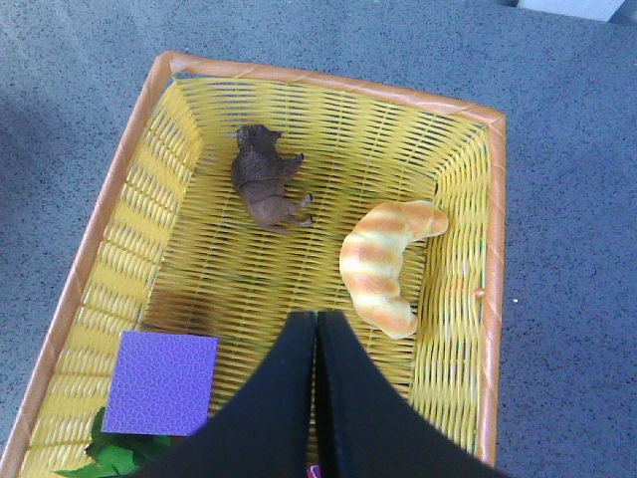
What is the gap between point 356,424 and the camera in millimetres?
68

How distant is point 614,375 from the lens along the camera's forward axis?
0.40m

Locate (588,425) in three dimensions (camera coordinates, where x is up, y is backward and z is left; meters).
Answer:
(-0.153, -0.383, -0.212)

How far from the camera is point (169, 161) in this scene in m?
0.40

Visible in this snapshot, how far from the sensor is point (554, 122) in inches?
18.55

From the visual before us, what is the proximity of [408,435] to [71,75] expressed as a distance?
503mm

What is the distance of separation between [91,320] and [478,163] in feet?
1.01

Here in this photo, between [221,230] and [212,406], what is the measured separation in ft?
0.45

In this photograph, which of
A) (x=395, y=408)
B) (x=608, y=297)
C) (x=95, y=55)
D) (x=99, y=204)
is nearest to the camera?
(x=395, y=408)

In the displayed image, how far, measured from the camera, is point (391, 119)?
0.40 m

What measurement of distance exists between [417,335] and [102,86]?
0.37 meters

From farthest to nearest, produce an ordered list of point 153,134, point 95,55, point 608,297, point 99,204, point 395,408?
point 95,55 > point 608,297 > point 153,134 > point 99,204 > point 395,408

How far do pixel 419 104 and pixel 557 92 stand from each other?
0.599 feet

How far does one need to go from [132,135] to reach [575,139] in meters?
0.39

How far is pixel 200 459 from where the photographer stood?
5.8 centimetres

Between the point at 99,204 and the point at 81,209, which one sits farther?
the point at 81,209

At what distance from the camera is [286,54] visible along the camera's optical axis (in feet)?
1.62

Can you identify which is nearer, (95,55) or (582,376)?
(582,376)

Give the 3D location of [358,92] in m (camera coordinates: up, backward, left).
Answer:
(0.108, -0.392, -0.035)

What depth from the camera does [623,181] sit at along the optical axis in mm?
454

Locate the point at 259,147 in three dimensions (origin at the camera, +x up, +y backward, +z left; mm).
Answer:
(64, -397, 45)

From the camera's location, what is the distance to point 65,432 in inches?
12.50

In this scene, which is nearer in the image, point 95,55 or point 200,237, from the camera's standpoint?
point 200,237
